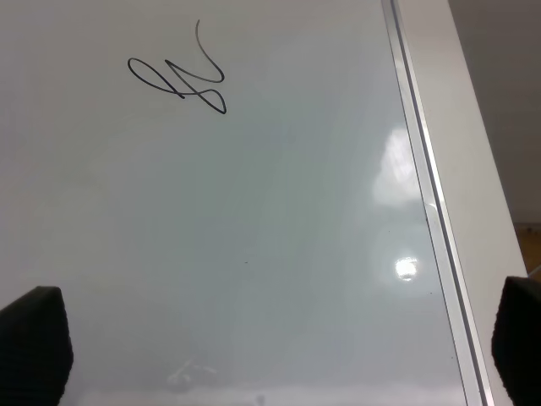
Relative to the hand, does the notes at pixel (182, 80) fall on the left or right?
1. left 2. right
1.

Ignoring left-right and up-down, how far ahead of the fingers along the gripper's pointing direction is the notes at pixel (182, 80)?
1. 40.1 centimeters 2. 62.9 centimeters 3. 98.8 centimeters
1.

